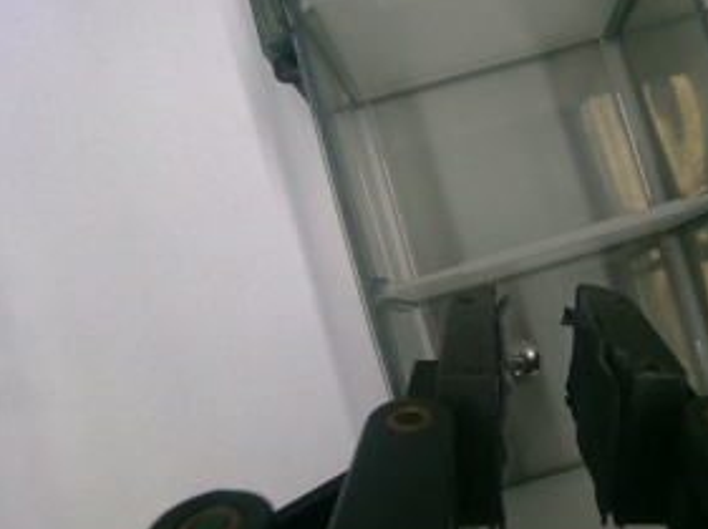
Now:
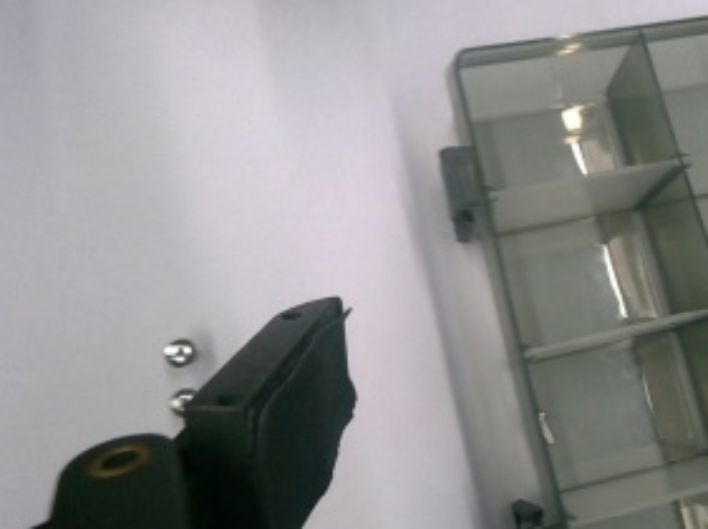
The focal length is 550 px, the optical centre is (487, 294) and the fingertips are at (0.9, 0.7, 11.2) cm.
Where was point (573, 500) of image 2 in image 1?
[515, 500]
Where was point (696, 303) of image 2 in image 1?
out of view
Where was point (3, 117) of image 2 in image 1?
out of view
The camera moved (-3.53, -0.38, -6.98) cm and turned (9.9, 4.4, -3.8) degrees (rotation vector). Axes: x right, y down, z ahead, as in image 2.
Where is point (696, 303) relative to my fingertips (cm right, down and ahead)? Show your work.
Same point in image 1: out of view, so can't triangulate
Depth ≈ 18.3 cm
Right of the camera = (x − centre x) × depth / focal length = (696 − 487) × 18.3 / 550 = 7.0 cm
Down from the camera = (y − centre y) × depth / focal length = (303 − 294) × 18.3 / 550 = 0.3 cm
From the fingertips = (right, down, depth) − fingertips = (7.0, 0.3, 18.3) − (0.9, 0.7, 11.2) = (6.1, -0.4, 7.1) cm
Between the fingers? no
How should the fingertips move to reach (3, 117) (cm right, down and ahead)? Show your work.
Same point in image 1: out of view, so can't triangulate
Depth ≈ 19.7 cm
Right of the camera ≈ -17.5 cm
Down from the camera ≈ -6.4 cm
From the fingertips = (right, down, depth) − fingertips = (-17.5, -6.4, 19.7) − (0.9, 0.7, 11.2) = (-18.4, -7.1, 8.5) cm
Between the fingers? no
